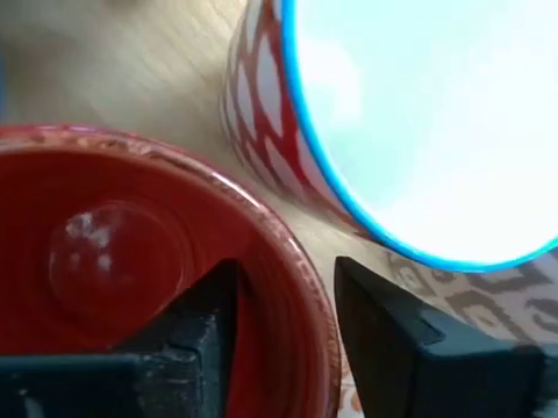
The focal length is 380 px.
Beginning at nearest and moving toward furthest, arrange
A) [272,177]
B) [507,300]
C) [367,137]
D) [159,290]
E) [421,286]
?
1. [367,137]
2. [272,177]
3. [507,300]
4. [159,290]
5. [421,286]

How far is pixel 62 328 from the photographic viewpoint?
0.418ft

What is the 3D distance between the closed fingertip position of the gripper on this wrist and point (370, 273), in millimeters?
25

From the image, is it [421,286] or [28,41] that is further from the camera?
[421,286]

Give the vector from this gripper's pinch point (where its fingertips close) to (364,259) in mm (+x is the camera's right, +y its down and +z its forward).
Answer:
(39, 6, 80)

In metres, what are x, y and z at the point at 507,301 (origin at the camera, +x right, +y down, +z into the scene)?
(0.071, 0.029, 0.122)

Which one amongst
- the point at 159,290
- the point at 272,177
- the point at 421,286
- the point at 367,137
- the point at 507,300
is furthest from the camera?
the point at 421,286

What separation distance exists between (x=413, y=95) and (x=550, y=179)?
3.7 centimetres

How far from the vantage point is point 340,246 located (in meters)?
0.184

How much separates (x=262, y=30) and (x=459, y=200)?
0.046 metres

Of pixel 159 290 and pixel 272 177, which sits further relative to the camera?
pixel 159 290

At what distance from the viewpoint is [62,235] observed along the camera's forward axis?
0.129 m

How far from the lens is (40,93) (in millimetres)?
134

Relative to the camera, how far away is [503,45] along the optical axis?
0.068 m

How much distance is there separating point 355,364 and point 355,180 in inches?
2.04

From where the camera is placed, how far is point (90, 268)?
5.27 inches

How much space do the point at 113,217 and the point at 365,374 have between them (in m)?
0.099

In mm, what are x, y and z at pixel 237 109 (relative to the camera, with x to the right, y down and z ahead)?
(-10, -24, 89)

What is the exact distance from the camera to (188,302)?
0.074m

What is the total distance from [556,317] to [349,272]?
6.1 centimetres

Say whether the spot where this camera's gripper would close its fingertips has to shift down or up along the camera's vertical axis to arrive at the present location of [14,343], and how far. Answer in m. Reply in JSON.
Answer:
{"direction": "down", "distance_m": 0.023}

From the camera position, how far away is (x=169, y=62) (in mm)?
148

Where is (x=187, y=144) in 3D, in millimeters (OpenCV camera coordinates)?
(-38, -27, 154)

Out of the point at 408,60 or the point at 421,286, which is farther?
the point at 421,286

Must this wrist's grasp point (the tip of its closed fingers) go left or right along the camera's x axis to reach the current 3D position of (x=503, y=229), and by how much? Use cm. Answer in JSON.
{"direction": "right", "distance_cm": 4.0}

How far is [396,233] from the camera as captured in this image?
0.067 m

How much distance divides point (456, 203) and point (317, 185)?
0.026 meters
